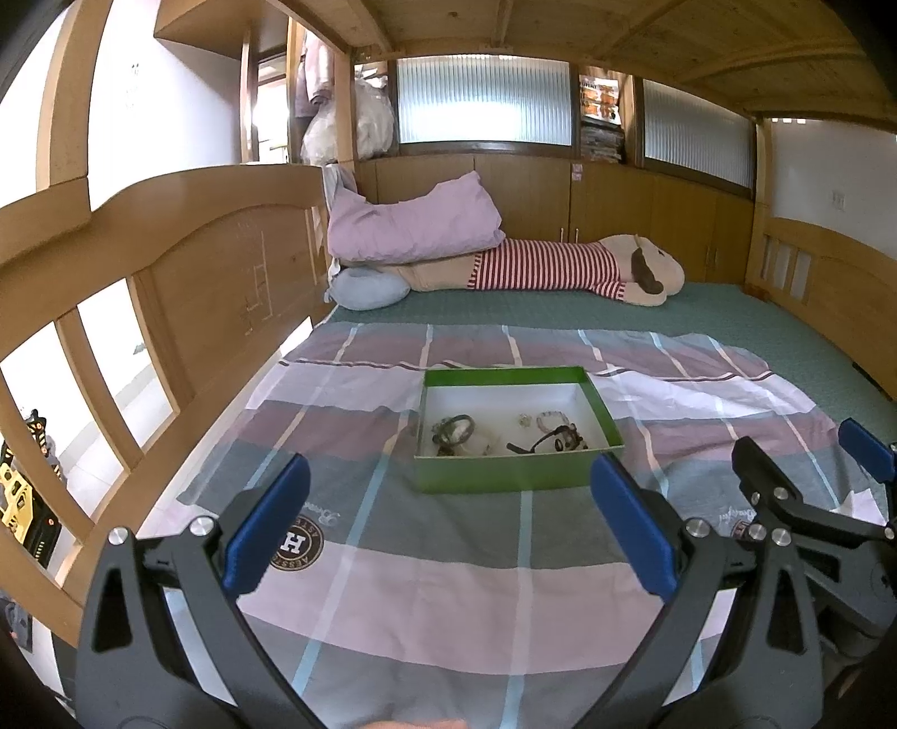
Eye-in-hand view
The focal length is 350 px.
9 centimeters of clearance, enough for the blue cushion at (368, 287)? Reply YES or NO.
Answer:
NO
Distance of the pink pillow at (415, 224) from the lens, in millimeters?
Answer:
981 millimeters.
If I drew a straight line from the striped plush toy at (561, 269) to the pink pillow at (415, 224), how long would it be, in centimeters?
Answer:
Close to 50.4 centimeters.
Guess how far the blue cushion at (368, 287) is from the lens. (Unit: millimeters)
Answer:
It's 982 millimeters away.
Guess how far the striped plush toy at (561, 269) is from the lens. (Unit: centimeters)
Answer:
Somewhere near 109.8 centimeters.
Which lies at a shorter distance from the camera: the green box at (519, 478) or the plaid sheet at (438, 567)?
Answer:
The plaid sheet, it seems.
